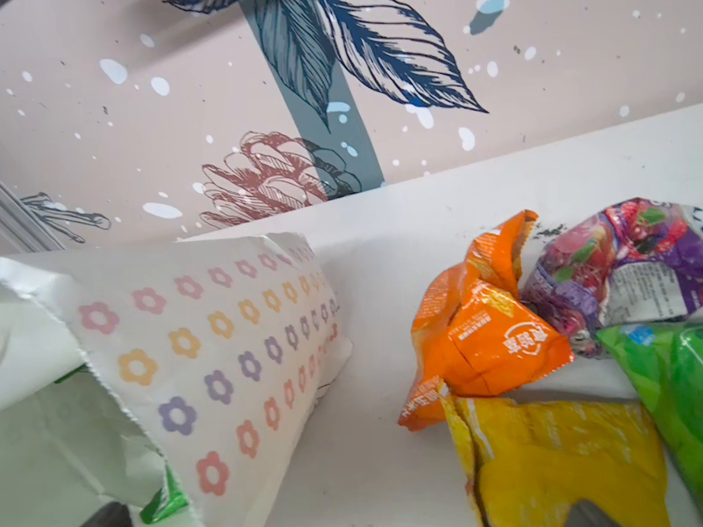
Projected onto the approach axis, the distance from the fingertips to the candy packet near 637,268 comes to 164 mm.
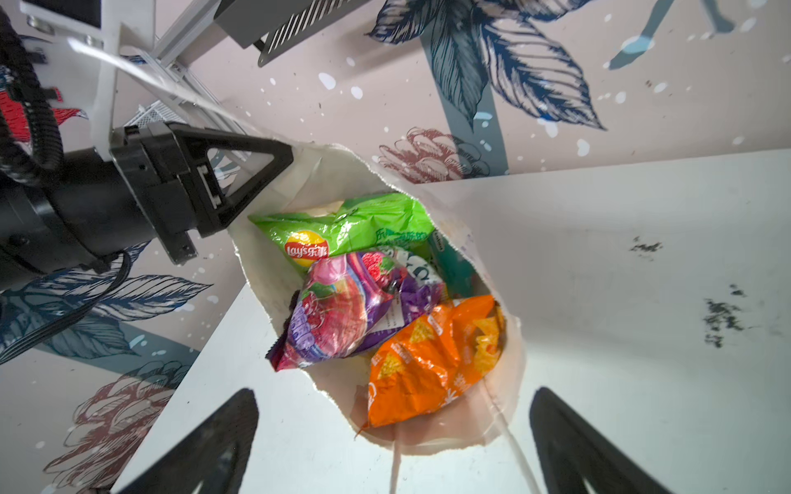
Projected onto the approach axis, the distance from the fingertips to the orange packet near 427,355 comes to 68 mm.
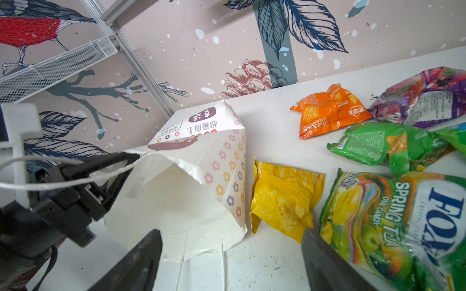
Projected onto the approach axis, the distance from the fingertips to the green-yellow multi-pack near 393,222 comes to 42 mm.
